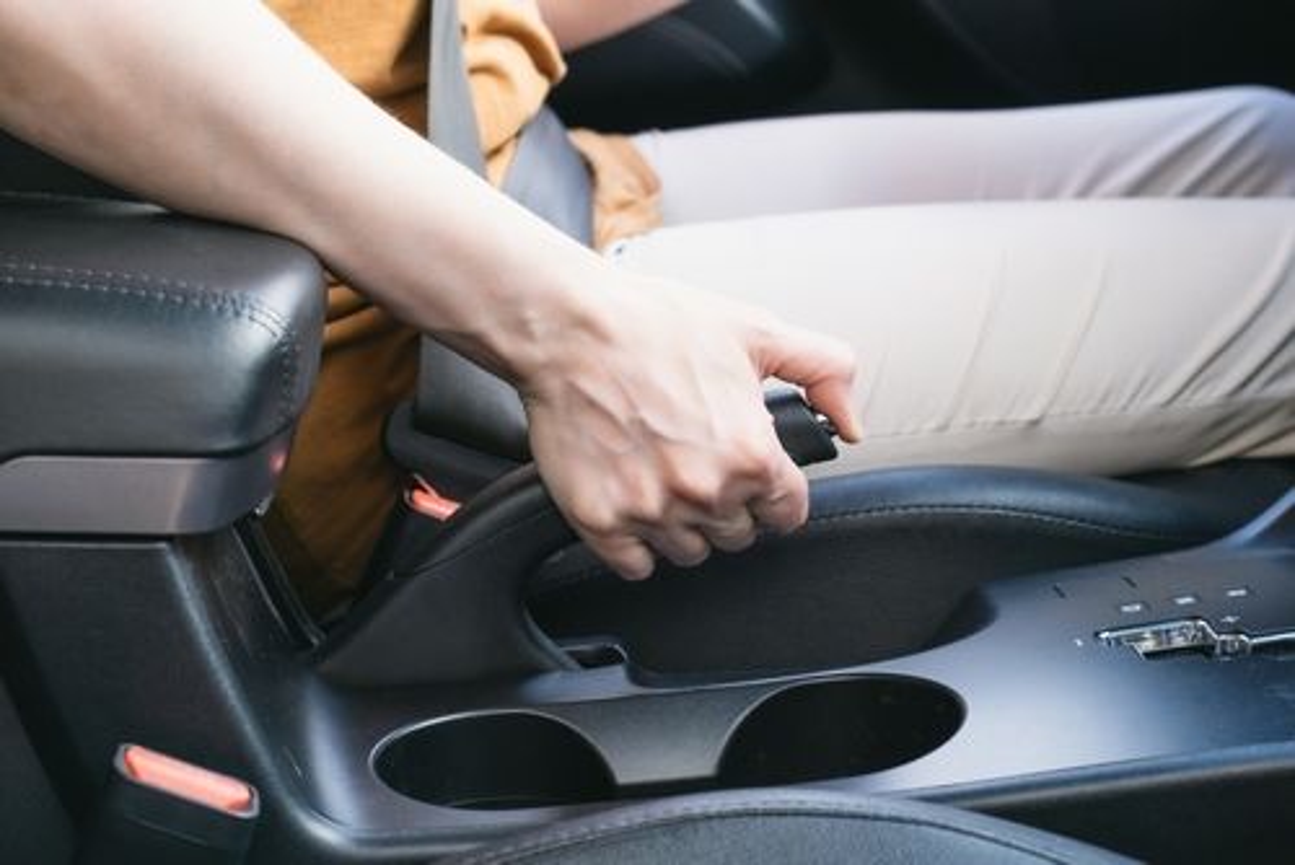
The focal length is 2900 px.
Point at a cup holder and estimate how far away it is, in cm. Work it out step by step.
Pixel: (840, 731)
Edge pixels: (723, 754), (962, 705)
Size in the image = √((962 - 723)² + (754 - 705)²) = 244 px
True size ≈ 9.1 cm
Depth = focal length × true size / size in the image = 2900 × 9.1 / 244 = 108.2 cm
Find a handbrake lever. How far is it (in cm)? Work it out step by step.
Pixel: (493, 581)
Edge pixels: (327, 674), (809, 410)
Size in the image = √((809 - 327)² + (674 - 410)²) = 550 px
True size ≈ 20.3 cm
Depth = focal length × true size / size in the image = 2900 × 20.3 / 550 = 107.0 cm
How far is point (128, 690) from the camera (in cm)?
98.2
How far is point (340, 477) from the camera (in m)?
1.17
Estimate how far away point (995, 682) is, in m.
1.05
